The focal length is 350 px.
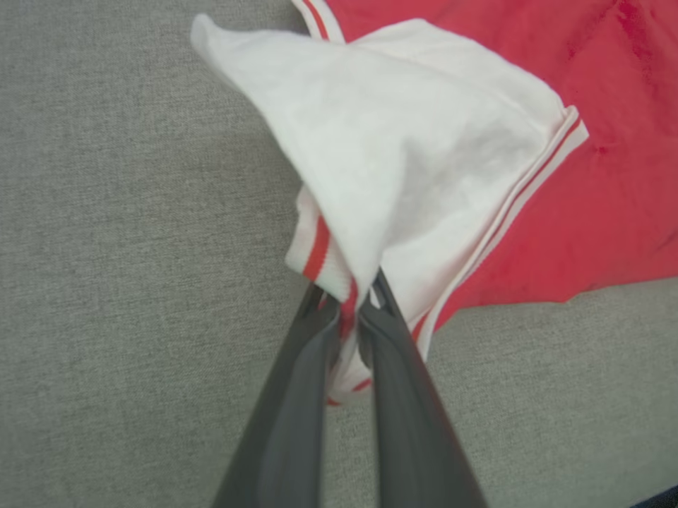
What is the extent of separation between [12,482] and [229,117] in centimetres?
17.5

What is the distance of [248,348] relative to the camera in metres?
0.147

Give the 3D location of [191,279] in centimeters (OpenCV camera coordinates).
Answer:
(-6.3, 1.1, 14.5)

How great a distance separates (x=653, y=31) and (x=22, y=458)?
15.56 inches

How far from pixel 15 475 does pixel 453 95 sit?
21.4 centimetres

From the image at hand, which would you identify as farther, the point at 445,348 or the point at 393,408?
the point at 445,348

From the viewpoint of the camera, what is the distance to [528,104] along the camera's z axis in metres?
0.136

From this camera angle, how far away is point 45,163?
0.470 feet

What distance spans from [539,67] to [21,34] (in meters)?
0.265

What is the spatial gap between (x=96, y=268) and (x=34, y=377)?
4.9 centimetres

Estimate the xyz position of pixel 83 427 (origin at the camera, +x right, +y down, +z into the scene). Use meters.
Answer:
(-0.101, 0.069, 0.133)

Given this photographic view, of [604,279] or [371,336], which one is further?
[604,279]

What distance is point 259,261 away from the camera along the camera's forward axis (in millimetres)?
151

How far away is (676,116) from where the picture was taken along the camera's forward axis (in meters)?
0.195

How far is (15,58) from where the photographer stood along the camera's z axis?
14.9cm

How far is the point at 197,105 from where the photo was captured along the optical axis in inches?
6.15

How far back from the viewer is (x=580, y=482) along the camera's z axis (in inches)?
6.71

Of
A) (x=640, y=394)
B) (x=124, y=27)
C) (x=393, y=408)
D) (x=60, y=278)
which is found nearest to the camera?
(x=393, y=408)

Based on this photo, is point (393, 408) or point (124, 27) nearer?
point (393, 408)

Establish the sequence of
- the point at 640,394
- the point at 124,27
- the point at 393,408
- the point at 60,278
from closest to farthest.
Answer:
1. the point at 393,408
2. the point at 60,278
3. the point at 124,27
4. the point at 640,394

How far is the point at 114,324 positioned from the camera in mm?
139

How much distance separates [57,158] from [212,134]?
0.222 feet

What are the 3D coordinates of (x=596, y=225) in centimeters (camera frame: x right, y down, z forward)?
(12.9, -1.4, 17.0)
